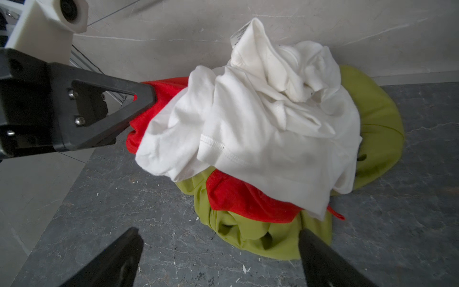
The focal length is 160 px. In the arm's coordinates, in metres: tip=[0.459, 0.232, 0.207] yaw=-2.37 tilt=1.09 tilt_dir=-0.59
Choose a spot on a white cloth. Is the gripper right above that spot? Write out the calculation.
White cloth: pixel (248, 118)
Spot straight below the gripper: (260, 245)
Error right in the picture ≈ 0.024 m, after correcting for the viewing angle (in raw pixels, the point is left of the landing spot)
Error up in the picture ≈ 0.082 m
Picture right, in the arm's axes = (cos(yaw), sin(yaw)) = (cos(-2.37), sin(-2.37)) = (-0.717, -0.697)
Picture up, in the arm's axes = (-sin(yaw), cos(yaw)) = (0.697, -0.717)
Move = error right × picture right + error up × picture up = 0.024 × (-0.717, -0.697) + 0.082 × (0.697, -0.717) = (0.040, -0.076) m
Target = tip + move = (0.459, 0.232) + (0.040, -0.076) = (0.499, 0.156) m
Length of the move = √(0.040² + (-0.076)²) = 0.086 m
Lined up (within 0.02 m)? 0.086 ≥ 0.02, so no
